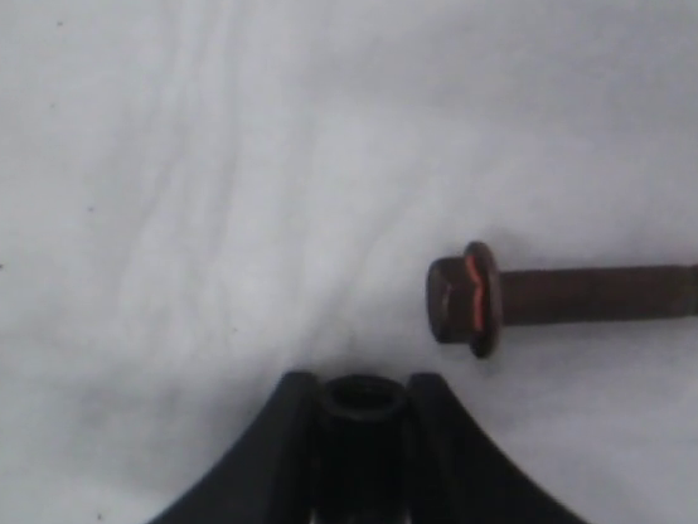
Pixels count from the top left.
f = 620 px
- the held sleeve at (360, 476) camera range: 10.4 cm
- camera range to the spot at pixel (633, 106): 11.4 cm
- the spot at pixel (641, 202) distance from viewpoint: 11.9 cm
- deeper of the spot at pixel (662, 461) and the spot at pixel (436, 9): the spot at pixel (662, 461)
